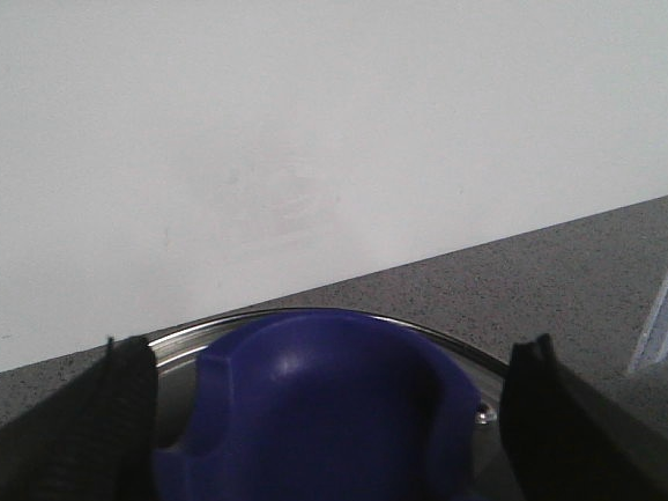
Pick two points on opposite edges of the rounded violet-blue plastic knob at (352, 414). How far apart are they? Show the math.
Actual size: about 5.2 cm
Opposite edges: (192, 414), (474, 414)
Size in pixels = 474 - 192 = 282 px
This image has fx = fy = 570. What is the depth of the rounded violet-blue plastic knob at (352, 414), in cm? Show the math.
Depth = focal length * actual size / size in pixels = 570 * 5.2 / 282 = 10.5 cm
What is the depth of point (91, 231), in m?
0.344
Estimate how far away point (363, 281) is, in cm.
45.4
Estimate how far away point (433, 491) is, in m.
0.096
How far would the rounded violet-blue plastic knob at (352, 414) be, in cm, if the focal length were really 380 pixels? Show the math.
Depth = focal length * actual size / size in pixels = 380 * 5.2 / 282 = 7.0 cm
